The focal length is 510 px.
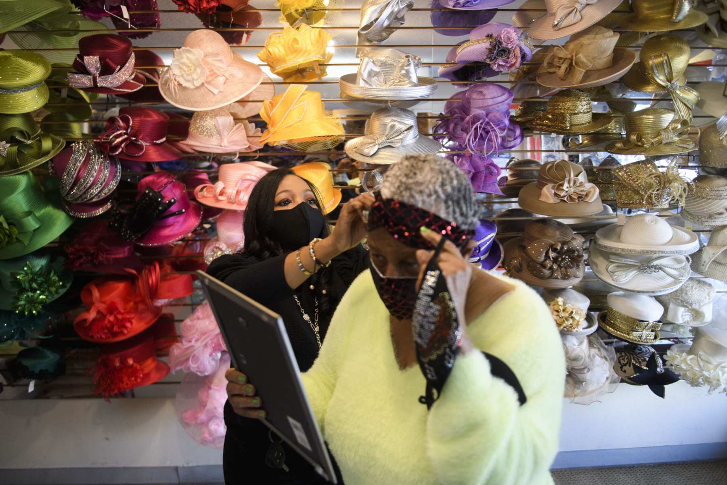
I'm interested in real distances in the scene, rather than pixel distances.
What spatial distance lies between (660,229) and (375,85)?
1.45m

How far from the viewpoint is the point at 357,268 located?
1.77m

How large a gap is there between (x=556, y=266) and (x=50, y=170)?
96.6 inches

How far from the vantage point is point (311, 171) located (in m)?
2.48

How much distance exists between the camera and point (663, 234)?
2.33 m

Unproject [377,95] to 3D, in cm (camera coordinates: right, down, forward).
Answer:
(6, -64, 222)

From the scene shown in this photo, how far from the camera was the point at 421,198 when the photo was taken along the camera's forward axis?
91 cm

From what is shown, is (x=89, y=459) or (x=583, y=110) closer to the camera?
(x=583, y=110)

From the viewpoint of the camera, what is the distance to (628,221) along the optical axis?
2.41 metres

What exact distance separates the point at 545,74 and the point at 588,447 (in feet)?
7.15

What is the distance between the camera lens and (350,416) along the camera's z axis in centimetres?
114

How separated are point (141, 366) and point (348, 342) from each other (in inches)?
76.2

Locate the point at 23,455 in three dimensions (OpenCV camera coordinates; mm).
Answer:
(-2035, 1273, 3055)

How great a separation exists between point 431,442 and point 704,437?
9.86 feet

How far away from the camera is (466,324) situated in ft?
3.34

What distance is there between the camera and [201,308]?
2629mm

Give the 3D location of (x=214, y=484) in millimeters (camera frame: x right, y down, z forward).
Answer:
(-894, 1452, 3064)

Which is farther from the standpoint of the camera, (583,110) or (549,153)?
(549,153)

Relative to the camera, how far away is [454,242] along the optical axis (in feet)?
3.07

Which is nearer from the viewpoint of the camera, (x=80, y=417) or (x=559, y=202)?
(x=559, y=202)

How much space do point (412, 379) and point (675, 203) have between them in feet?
6.68
